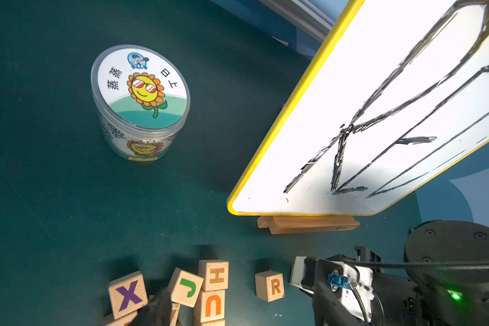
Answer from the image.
**Please find the distance between the round labelled jar and the gripper's fingertips.**
0.166 m.

